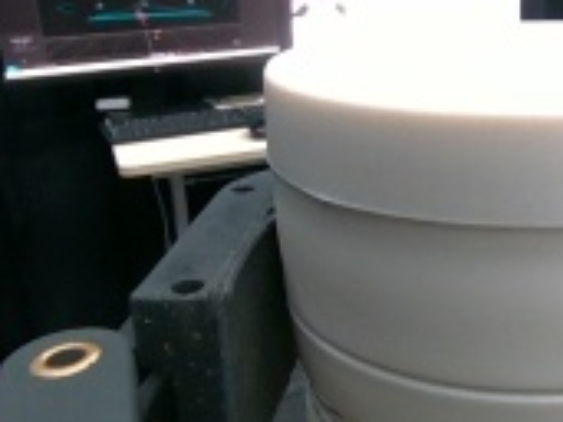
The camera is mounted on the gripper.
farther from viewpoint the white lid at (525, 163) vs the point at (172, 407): point at (172, 407)
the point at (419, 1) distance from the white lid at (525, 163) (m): 1.768
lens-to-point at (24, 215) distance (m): 1.831
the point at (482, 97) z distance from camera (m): 0.053
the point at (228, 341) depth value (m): 0.073
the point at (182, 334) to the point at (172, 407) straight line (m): 0.008
